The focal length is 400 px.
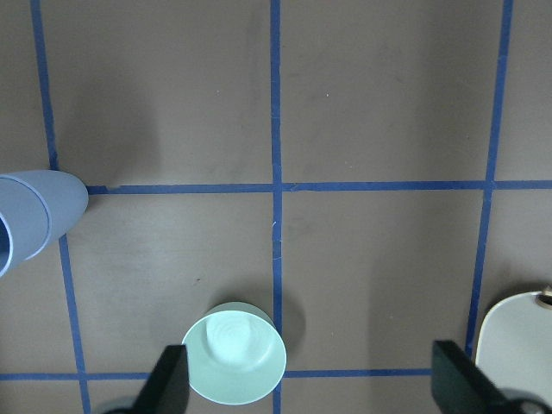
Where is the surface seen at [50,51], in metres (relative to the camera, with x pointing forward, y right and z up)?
(0.416, -0.237, 0.162)

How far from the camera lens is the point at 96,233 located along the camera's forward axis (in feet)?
1.519

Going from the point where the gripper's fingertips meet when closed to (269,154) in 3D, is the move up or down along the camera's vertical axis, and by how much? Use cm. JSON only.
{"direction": "up", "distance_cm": 11.5}

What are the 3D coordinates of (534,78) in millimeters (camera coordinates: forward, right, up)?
(426, 274, 137)

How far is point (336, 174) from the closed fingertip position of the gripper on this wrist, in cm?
30.9

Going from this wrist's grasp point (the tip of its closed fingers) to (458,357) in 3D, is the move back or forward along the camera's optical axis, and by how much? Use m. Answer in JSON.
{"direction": "back", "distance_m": 0.031}

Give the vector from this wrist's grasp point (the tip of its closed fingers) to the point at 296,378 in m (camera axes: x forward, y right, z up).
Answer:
(0.351, 0.012, -0.161)

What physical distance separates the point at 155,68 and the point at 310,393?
43.3 cm

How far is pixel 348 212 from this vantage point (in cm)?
45.9

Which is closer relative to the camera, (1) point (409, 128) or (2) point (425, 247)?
(1) point (409, 128)

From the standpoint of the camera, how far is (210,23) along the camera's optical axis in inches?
16.18

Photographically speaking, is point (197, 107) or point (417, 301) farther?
point (417, 301)

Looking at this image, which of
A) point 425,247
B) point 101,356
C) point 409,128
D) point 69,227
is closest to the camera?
point 69,227

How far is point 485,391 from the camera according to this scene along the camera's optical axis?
4.38 inches

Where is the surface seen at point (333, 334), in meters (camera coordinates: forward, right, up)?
(0.496, 0.069, -0.157)

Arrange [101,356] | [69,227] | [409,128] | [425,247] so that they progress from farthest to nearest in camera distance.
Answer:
[101,356]
[425,247]
[409,128]
[69,227]

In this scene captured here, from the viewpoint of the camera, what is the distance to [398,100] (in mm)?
430

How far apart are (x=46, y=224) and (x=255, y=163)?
21.2 cm

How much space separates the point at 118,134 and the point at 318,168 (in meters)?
0.222

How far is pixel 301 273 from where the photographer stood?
477mm

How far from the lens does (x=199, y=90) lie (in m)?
0.427

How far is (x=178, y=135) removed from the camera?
17.23 inches

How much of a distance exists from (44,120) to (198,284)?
0.815 ft

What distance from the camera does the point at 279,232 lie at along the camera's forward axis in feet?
1.524

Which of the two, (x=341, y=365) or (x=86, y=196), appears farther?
(x=341, y=365)

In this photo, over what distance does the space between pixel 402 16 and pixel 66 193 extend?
0.380m

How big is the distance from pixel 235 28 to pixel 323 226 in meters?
0.233
